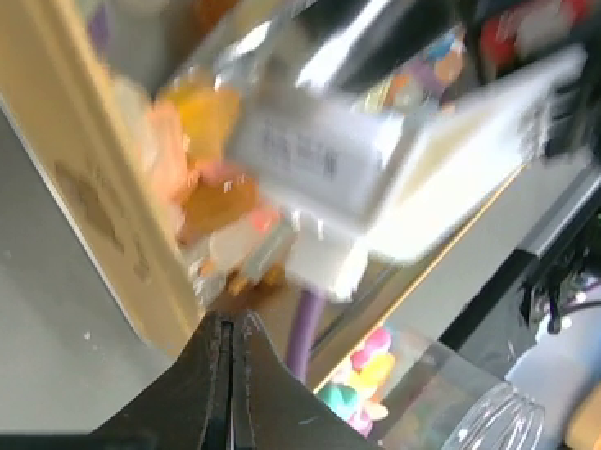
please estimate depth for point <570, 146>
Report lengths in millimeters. about 169 millimeters
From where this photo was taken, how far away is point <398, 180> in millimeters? about 132 millimeters
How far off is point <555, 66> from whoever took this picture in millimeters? about 128 millimeters
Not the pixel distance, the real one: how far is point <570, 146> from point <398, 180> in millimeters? about 61 millimeters
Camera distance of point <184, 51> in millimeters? about 182 millimeters
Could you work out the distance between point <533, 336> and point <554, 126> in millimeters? about 469 millimeters
